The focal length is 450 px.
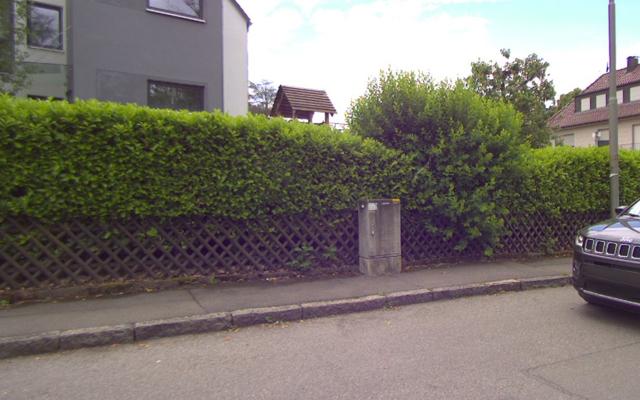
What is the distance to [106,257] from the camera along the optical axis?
6421 millimetres

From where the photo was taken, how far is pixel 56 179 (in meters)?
5.74

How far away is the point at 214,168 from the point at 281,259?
5.22 feet

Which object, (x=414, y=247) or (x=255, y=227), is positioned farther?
(x=414, y=247)

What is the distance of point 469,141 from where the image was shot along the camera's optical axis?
7728mm

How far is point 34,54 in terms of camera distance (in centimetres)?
1516

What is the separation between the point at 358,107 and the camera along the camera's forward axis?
8210 mm

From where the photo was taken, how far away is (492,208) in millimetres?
7856

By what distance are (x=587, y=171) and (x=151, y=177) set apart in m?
8.80

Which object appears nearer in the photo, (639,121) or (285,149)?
(285,149)

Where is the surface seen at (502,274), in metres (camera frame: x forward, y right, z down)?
(6.66, 2.79, 1.10)

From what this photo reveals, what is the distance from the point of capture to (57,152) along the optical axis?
577 centimetres

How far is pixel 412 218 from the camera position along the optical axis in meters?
7.72

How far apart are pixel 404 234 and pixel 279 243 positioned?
8.51 feet

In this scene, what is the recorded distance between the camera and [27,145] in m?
5.63

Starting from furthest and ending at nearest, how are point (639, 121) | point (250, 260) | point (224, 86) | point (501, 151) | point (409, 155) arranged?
1. point (639, 121)
2. point (224, 86)
3. point (501, 151)
4. point (409, 155)
5. point (250, 260)

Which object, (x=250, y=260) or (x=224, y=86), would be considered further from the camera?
(x=224, y=86)

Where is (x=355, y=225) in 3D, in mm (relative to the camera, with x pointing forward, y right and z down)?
(7196, 576, 397)

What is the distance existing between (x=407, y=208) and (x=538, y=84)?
6160mm

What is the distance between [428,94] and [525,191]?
2931 millimetres

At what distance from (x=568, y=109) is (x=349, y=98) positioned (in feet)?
109

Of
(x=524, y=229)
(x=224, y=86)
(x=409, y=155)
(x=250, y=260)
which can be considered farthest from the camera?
(x=224, y=86)

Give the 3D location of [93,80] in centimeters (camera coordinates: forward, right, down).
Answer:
(1329, -629, -323)
